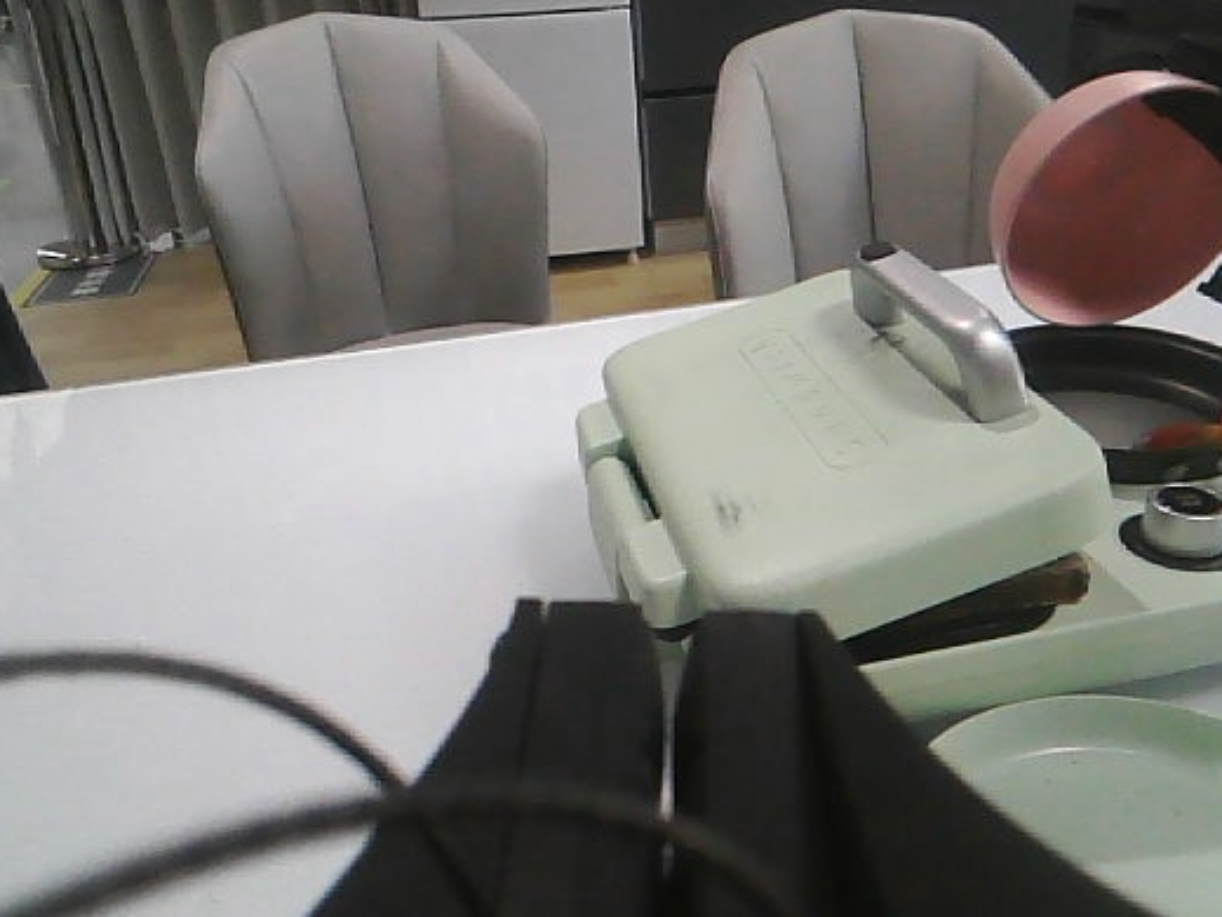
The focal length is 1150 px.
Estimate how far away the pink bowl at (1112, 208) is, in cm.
60.1
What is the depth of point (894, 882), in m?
0.068
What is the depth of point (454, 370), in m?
0.868
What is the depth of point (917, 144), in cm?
144.9
